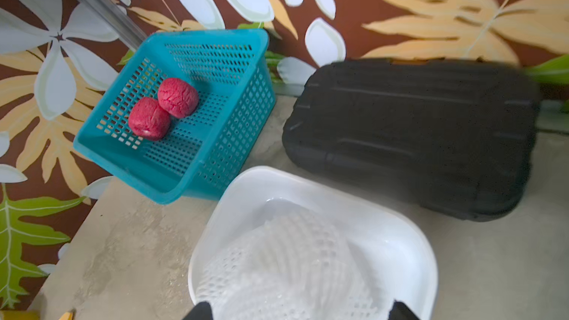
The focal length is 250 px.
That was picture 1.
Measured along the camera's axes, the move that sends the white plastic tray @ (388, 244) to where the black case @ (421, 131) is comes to 23mm right, 108mm up and 25mm back.
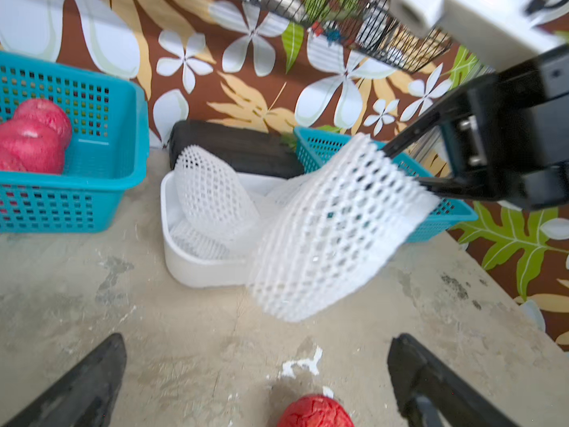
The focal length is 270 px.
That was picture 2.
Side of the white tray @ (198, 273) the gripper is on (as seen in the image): right
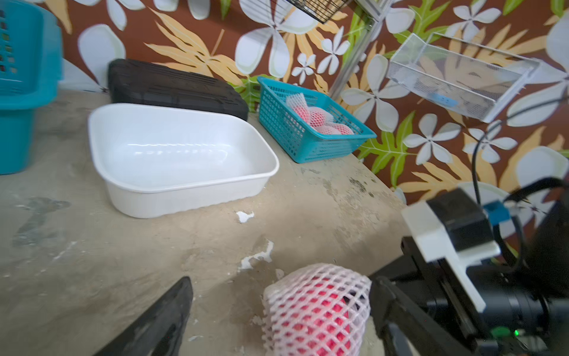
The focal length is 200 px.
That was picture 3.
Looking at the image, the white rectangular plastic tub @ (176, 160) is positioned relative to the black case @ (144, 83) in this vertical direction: down.
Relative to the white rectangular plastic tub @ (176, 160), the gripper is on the right.
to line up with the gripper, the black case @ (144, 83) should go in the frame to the right.
